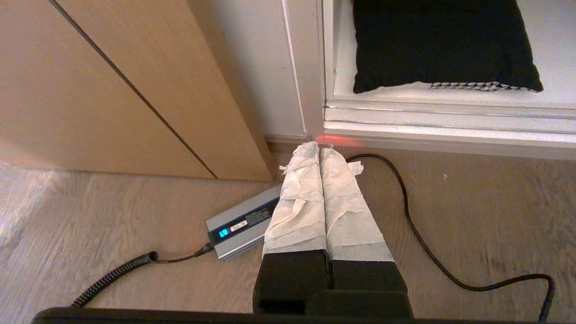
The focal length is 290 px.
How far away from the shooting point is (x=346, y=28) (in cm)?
89.0

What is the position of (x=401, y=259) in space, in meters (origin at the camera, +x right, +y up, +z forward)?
(0.259, -0.218, 0.671)

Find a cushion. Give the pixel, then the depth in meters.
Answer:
(443, 42), 0.713 meters

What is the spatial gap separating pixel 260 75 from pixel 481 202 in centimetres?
60.5

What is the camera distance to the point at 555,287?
2.013 ft

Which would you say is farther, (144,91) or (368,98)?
(368,98)

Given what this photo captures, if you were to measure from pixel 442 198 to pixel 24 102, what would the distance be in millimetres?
917

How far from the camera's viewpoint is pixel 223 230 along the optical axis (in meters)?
0.703

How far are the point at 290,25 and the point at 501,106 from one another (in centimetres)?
60.0

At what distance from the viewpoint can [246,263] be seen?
0.715m

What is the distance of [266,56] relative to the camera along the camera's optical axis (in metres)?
0.538

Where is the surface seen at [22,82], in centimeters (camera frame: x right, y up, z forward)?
(-44.8, 14.0, 48.7)

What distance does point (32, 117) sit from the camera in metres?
0.591

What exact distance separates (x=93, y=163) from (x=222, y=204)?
1.210 ft

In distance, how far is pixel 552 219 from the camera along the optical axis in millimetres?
672

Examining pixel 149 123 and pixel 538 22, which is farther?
pixel 538 22

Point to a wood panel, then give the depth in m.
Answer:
(113,86), 0.469 m

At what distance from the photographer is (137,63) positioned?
1.364 ft

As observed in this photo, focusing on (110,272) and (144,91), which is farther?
(110,272)

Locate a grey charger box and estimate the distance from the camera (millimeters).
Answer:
(239, 225), 705 millimeters
